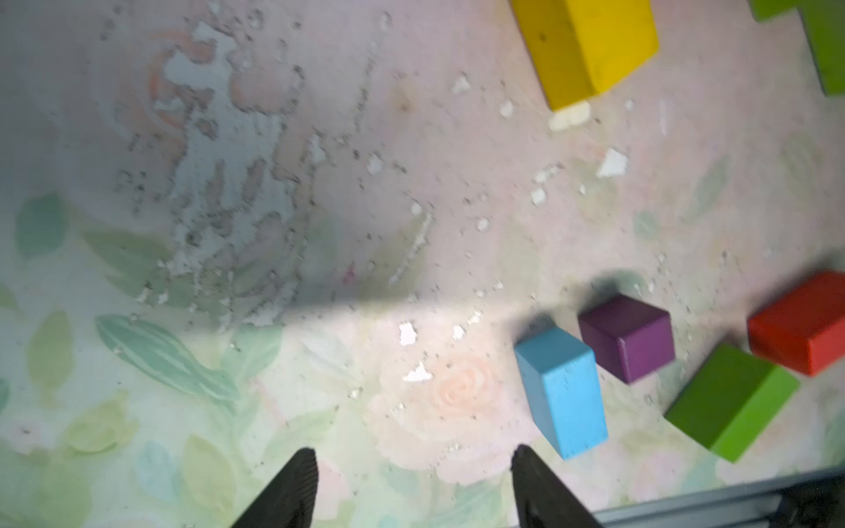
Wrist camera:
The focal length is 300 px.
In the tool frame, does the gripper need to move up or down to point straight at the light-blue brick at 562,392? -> down
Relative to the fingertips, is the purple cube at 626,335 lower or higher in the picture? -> higher
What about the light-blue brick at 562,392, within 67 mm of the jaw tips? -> nope
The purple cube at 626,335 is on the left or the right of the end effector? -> right
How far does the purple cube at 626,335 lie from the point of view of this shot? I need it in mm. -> 145
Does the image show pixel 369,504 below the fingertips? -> yep
